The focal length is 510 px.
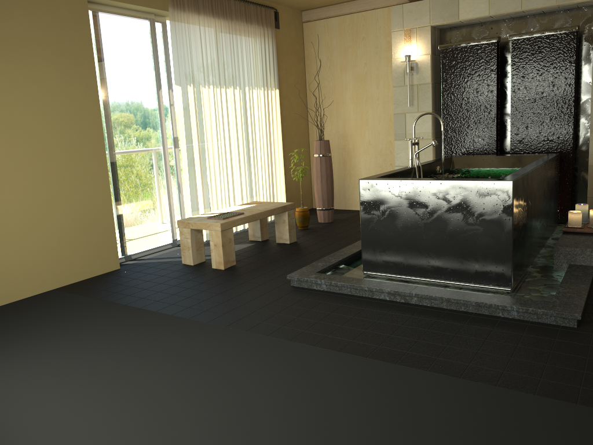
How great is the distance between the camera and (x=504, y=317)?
2.97 meters

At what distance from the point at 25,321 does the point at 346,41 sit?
4.94m

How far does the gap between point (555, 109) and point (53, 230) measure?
4768 millimetres

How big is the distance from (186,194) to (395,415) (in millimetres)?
3610

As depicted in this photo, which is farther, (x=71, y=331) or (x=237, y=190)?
(x=237, y=190)

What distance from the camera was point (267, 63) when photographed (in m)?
6.18

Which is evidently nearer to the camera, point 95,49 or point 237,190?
point 95,49

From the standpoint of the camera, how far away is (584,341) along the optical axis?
260 cm

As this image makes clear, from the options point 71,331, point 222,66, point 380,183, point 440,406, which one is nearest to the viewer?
point 440,406

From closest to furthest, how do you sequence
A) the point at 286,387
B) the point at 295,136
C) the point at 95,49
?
the point at 286,387 < the point at 95,49 < the point at 295,136

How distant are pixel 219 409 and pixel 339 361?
0.66 metres

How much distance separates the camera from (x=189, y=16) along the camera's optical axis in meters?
5.12

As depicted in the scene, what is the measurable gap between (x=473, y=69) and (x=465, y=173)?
1.42 m

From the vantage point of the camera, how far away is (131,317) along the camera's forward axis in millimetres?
3341

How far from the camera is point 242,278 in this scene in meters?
4.05

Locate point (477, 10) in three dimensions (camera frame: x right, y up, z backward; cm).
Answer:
(188, 212, -533)

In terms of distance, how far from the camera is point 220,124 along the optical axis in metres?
5.54

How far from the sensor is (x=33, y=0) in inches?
151

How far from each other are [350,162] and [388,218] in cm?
322

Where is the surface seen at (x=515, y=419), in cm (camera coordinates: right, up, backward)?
(85, -79, -198)

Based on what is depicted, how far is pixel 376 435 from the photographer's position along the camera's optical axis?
1.93 meters

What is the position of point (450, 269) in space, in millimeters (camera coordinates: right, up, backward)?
(1051, -371, -3497)

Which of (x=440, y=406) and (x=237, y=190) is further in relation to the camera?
(x=237, y=190)
